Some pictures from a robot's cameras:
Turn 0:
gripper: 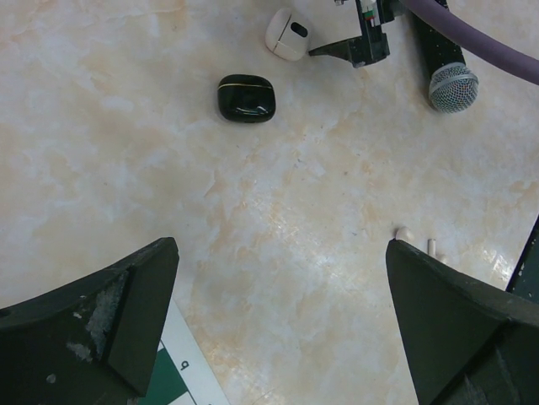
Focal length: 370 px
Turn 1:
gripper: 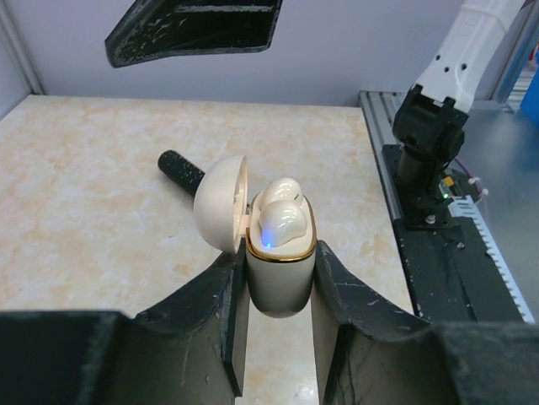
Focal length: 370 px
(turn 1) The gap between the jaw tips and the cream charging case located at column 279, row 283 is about 4.0 cm.
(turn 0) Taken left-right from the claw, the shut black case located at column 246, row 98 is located 2.9 cm left.
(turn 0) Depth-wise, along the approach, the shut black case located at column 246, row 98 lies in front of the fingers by 19.9 cm.
